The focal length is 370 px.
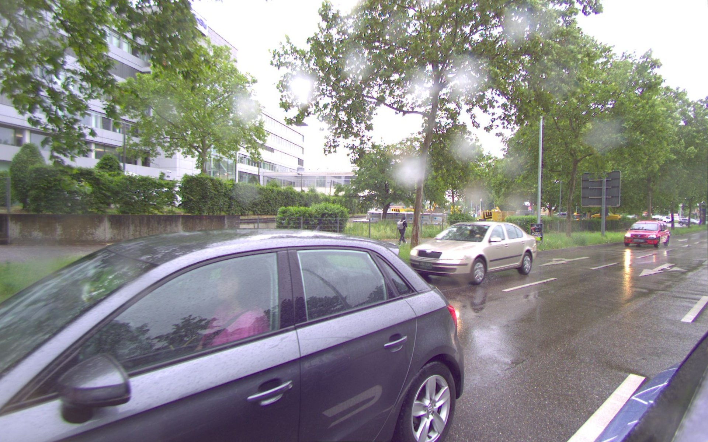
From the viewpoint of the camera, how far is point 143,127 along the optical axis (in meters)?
30.9

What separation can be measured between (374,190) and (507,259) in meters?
24.0

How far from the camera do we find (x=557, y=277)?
31.2 feet

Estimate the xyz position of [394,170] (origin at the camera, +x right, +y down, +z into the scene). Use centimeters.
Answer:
(400, -396, 3236)

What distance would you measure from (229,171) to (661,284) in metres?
64.9

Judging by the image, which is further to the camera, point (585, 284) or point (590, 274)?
point (590, 274)

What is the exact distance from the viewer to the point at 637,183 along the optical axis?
1602 inches

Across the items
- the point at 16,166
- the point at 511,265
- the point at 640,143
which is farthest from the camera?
the point at 640,143

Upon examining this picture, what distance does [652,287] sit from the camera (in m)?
8.12

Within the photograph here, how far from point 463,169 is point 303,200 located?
53.6 feet

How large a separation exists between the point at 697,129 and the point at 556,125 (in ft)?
68.0

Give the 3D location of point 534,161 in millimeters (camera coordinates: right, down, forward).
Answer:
(12432, -3547, 24512)

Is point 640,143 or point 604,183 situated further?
point 604,183

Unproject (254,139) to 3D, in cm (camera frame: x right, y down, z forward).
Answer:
(-803, -635, 3121)

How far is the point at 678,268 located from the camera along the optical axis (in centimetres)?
1157

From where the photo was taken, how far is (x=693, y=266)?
12302mm

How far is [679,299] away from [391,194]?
88.6 ft

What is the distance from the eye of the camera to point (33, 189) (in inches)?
537

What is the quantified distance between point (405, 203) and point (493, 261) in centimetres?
2355

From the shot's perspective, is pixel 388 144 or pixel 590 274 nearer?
pixel 590 274

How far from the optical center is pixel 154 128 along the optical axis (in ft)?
89.9

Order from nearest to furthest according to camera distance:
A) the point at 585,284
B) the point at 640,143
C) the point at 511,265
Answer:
the point at 585,284 → the point at 511,265 → the point at 640,143

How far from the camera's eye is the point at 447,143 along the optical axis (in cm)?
1724
